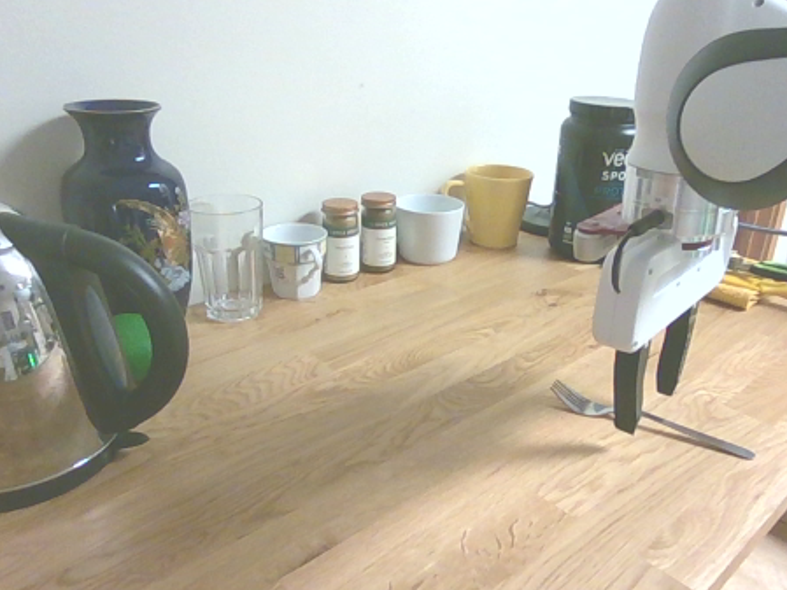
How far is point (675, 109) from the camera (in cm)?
40.2
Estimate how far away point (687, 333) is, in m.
0.622
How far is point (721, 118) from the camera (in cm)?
37.4
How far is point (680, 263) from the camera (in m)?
0.546
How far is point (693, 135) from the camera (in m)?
0.390
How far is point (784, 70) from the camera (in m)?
0.354
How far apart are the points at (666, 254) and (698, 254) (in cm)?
7.9
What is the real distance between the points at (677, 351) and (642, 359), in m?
0.086
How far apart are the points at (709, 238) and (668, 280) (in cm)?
5.0
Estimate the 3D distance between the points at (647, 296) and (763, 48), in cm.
19.3
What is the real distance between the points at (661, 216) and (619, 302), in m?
0.076
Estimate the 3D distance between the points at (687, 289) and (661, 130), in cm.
14.1
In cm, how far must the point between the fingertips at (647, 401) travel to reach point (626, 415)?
3.9
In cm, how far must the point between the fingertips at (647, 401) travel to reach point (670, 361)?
4.4
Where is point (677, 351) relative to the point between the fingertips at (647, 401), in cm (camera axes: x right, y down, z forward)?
2.7, -4.7, 0.0
